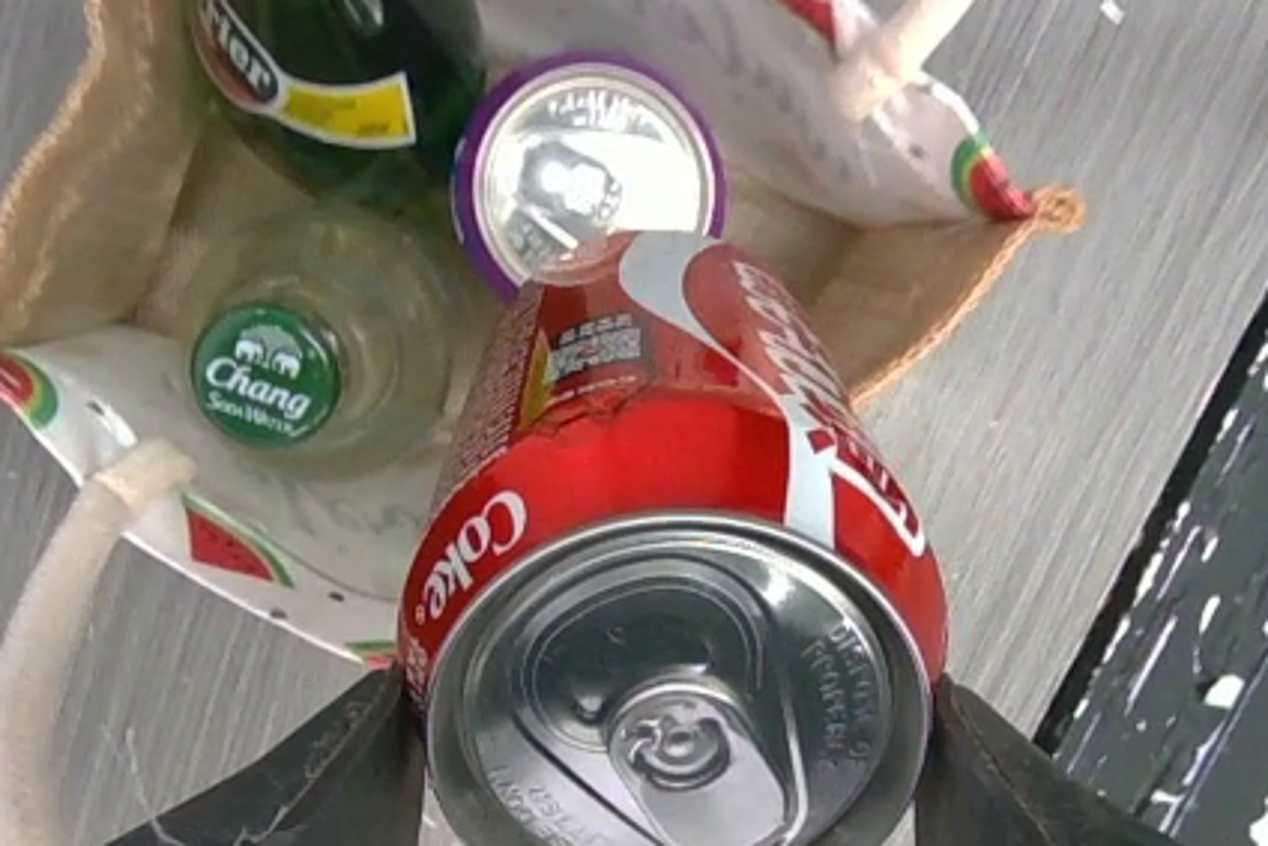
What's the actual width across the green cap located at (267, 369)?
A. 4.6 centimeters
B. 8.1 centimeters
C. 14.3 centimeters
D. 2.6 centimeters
D
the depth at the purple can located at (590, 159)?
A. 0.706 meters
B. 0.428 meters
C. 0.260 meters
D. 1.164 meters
C
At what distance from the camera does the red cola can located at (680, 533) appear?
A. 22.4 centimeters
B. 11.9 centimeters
B
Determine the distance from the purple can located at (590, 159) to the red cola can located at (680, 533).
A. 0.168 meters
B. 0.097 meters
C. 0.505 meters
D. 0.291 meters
A
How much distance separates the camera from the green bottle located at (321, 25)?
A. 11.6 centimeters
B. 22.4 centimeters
B
